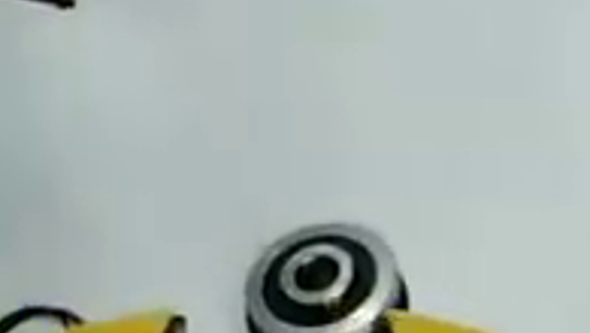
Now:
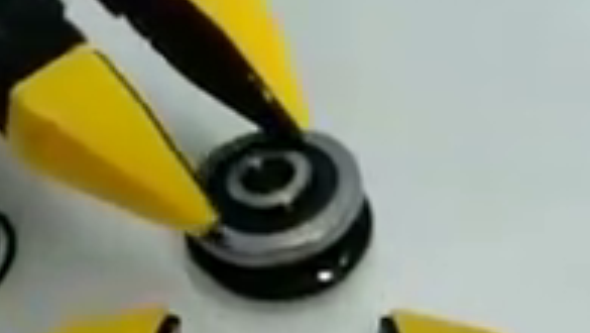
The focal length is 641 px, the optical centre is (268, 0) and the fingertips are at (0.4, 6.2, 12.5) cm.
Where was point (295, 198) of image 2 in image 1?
[342, 293]
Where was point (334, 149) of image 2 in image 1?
[369, 241]
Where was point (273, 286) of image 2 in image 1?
out of view
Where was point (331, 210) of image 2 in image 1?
[371, 298]
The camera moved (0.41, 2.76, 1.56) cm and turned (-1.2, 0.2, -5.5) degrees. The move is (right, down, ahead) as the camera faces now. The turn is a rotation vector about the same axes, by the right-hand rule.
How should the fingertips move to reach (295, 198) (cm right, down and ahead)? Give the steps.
In image 1: (342, 293)
Lens distortion: too large to triangulate
Estimated depth ~ 13.5 cm
Right of the camera = (x - centre x) * depth / focal length = (295 - 268) * 13.5 / 641 = 0.6 cm
Down from the camera = (y - centre y) * depth / focal length = (198 - 0) * 13.5 / 641 = 4.2 cm
Offset = (right, down, depth) - fingertips = (0.6, 4.2, 13.5) - (0.4, 6.2, 12.5) = (0.2, -2.0, 1.0) cm
Would the fingertips close on that exact spot? no
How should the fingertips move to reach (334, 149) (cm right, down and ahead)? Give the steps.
In image 1: (369, 241)
Lens distortion: too large to triangulate
Estimated depth ~ 14.9 cm
Right of the camera ~ 1.6 cm
Down from the camera ~ 3.6 cm
Offset = (right, down, depth) - fingertips = (1.6, 3.6, 14.9) - (0.4, 6.2, 12.5) = (1.2, -2.6, 2.4) cm
Would the fingertips close on that exact spot? no
